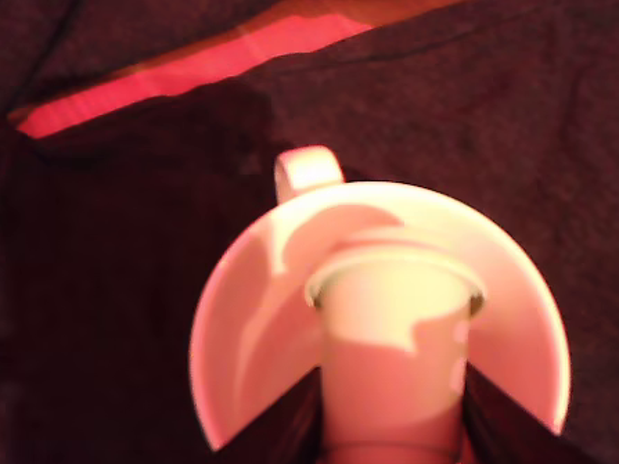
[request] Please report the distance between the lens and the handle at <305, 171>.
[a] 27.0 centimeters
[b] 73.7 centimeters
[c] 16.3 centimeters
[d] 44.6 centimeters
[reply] [c] 16.3 centimeters
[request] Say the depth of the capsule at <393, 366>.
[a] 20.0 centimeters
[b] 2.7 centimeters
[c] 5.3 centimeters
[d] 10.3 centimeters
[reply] [d] 10.3 centimeters
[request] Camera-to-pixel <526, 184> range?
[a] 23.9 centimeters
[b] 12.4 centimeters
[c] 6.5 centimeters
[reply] [a] 23.9 centimeters
